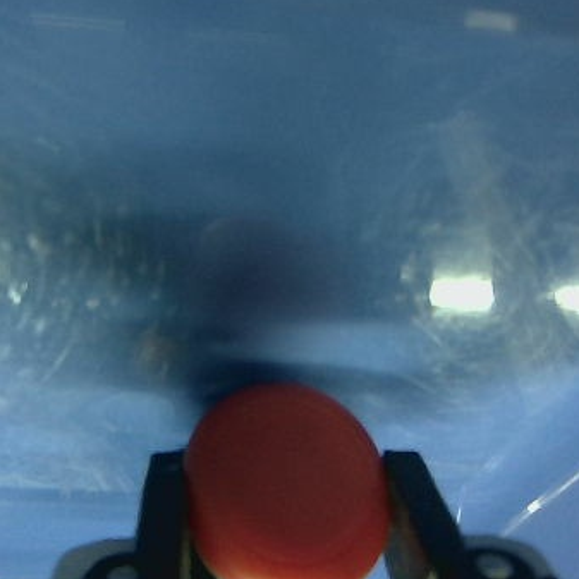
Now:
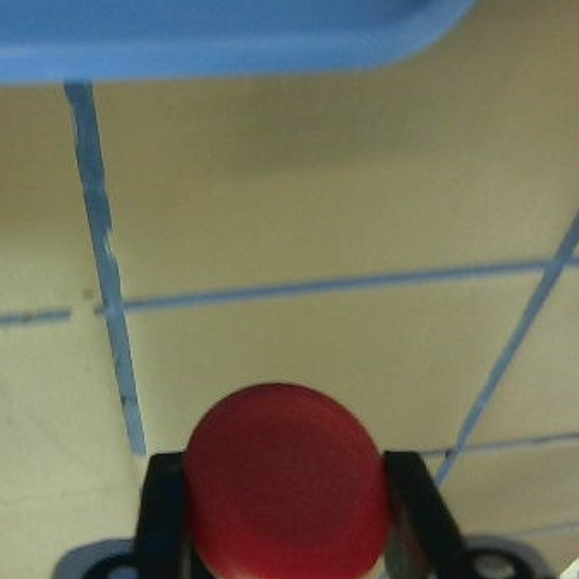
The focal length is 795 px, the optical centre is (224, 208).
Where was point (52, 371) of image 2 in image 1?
out of view
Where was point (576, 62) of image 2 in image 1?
out of view
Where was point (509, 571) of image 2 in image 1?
on the gripper
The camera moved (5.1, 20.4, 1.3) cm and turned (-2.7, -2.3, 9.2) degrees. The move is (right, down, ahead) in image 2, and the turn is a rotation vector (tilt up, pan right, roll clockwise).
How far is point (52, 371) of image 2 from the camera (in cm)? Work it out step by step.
Same point in image 1: out of view, so can't triangulate
Depth by eye ≈ 45.5 cm
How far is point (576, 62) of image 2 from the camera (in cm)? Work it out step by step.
Same point in image 1: out of view, so can't triangulate
Depth by eye ≈ 32.9 cm
